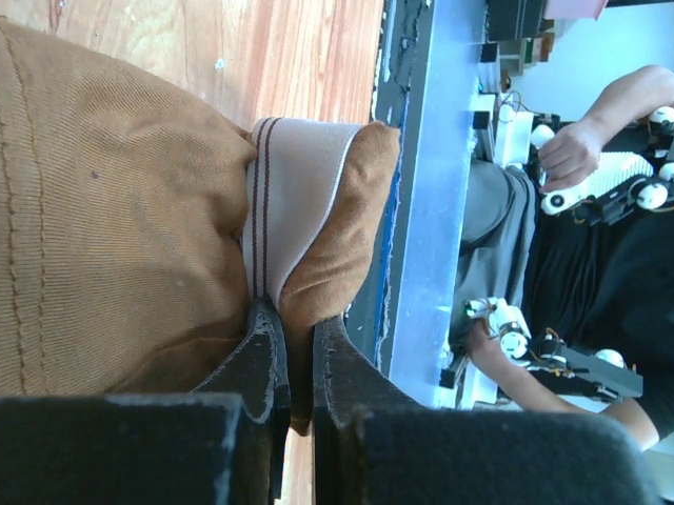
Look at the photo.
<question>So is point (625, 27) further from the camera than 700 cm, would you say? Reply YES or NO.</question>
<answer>NO</answer>
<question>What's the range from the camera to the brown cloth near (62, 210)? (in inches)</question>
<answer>2.9 in from the camera.</answer>
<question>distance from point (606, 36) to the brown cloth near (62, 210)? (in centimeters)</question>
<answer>About 459.3 cm.</answer>
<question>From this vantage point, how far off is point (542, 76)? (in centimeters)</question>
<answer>It's about 392.0 cm away.</answer>
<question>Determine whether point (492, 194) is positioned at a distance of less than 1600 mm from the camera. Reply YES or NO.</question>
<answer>YES</answer>
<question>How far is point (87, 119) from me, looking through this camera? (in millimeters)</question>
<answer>I'd estimate 77 mm.</answer>
